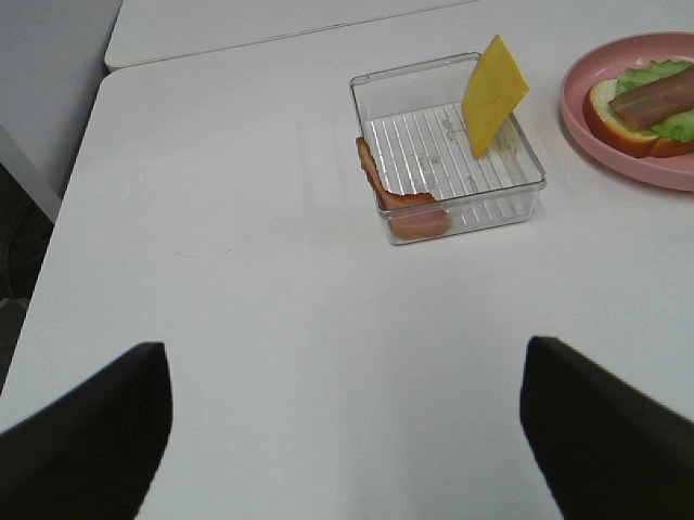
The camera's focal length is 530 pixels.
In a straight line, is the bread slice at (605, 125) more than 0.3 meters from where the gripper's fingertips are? yep
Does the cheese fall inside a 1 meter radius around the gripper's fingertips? yep
